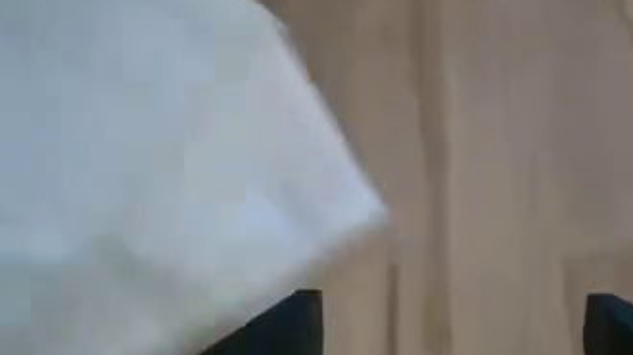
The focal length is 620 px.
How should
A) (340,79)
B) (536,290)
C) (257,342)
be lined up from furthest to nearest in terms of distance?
(340,79) > (536,290) > (257,342)

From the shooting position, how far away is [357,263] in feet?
0.89

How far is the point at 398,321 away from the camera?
246 millimetres

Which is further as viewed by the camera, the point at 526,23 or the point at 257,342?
the point at 526,23

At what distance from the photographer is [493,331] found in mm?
224

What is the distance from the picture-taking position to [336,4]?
361 millimetres

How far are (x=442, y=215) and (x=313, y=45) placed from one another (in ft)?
0.46

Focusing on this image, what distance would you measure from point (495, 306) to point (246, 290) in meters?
0.12

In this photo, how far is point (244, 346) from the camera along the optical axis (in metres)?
0.08

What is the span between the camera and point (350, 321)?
25.7 cm

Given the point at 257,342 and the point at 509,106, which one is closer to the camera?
the point at 257,342

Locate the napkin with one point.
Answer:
(16, 154)

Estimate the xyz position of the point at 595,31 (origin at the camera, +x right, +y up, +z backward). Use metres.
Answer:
(0.124, 0.065, -0.266)

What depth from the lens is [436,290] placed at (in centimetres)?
24.4

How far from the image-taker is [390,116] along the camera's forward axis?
0.994 feet

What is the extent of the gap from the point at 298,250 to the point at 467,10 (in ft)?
0.48

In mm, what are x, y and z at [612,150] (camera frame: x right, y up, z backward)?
(118, 11, -236)

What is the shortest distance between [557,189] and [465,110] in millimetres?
62
